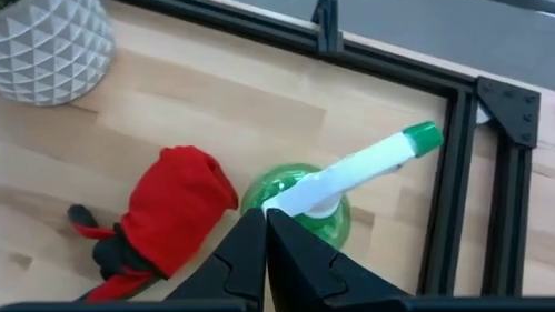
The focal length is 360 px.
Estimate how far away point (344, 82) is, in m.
0.369
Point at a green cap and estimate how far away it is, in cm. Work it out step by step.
Pixel: (425, 136)
Endpoints: (417, 124), (431, 149)
Span in pixels = sqrt((431 - 417)**2 + (149 - 124)**2) = 29 px
Actual span ~ 1.4 cm
Depth = focal length * actual span / span in pixels = 360 * 1.4 / 29 = 17.4 cm
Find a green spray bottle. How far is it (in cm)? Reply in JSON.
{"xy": [299, 189], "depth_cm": 18.7}
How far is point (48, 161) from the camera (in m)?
0.337
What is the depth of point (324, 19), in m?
0.363
